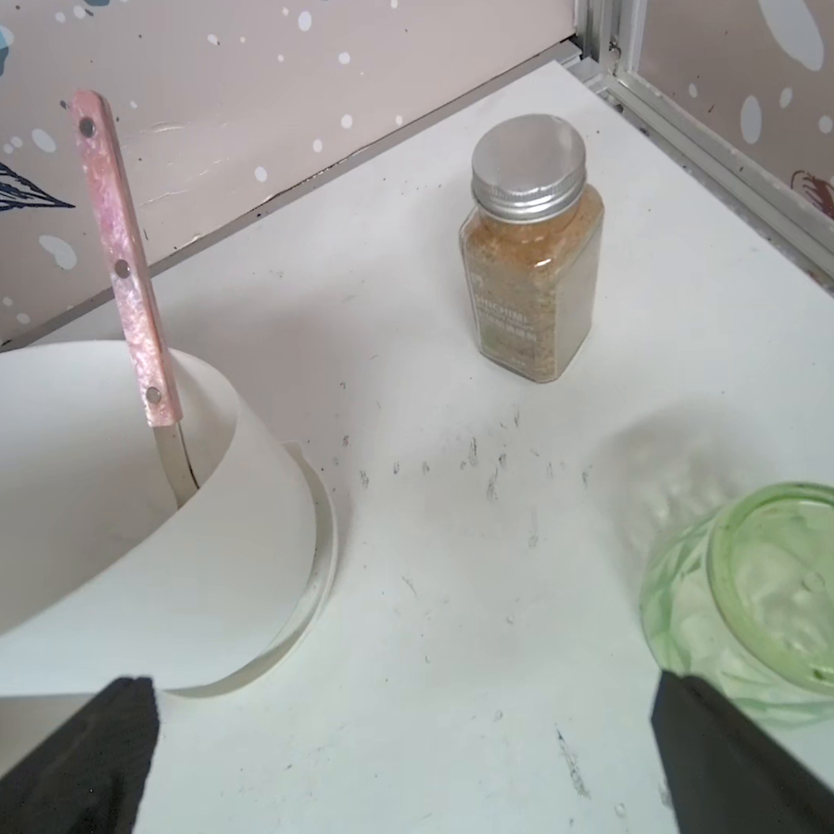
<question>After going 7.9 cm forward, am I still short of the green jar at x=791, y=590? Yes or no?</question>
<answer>no</answer>
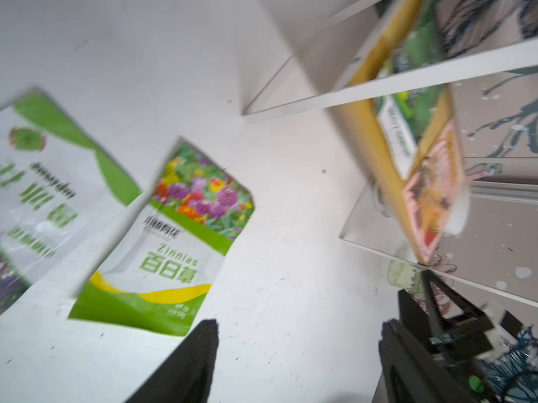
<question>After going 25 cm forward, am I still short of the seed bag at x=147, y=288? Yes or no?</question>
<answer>no</answer>
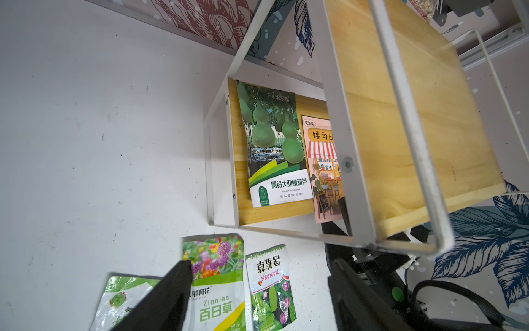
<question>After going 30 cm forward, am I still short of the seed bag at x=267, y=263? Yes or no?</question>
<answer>no</answer>
